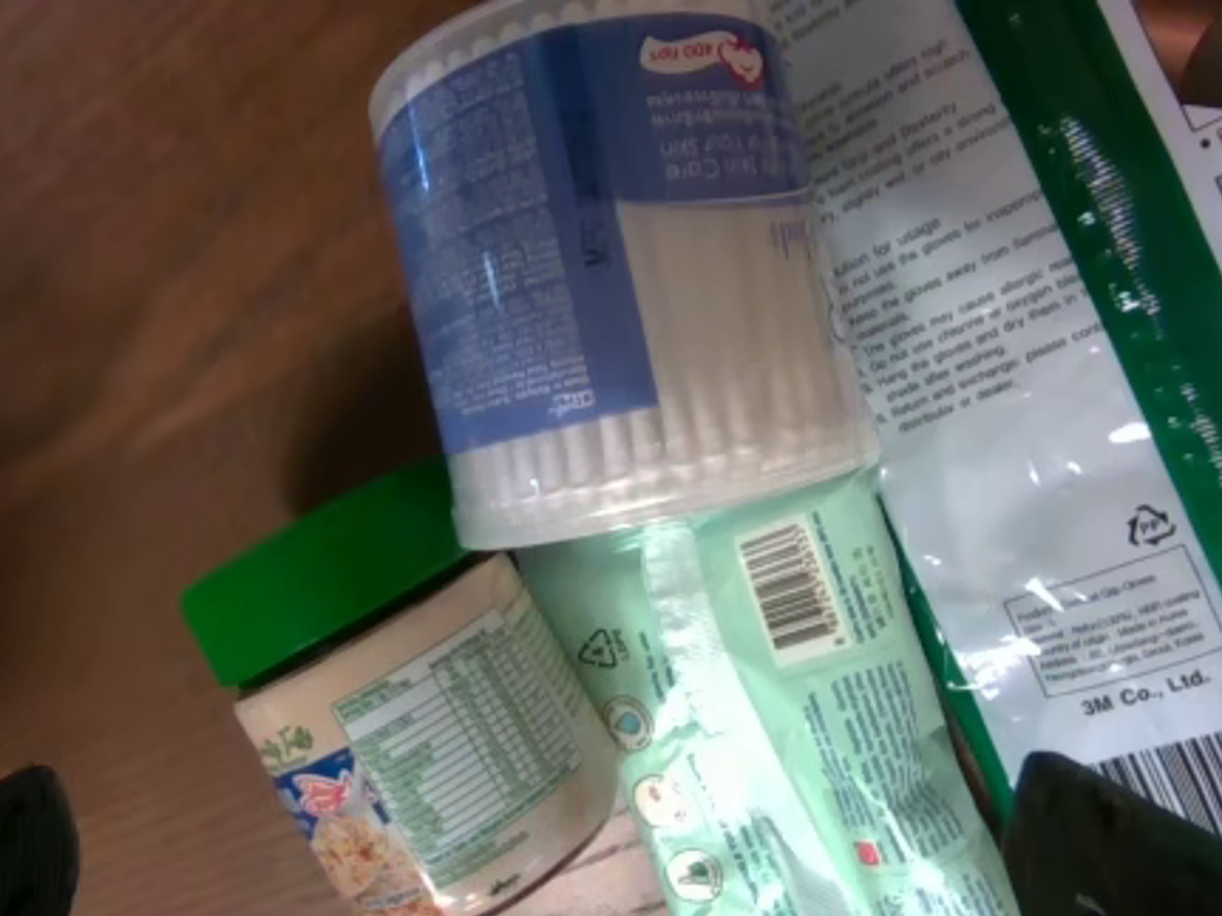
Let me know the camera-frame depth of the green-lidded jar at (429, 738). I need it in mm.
170
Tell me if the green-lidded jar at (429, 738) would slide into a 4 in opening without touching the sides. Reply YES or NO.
YES
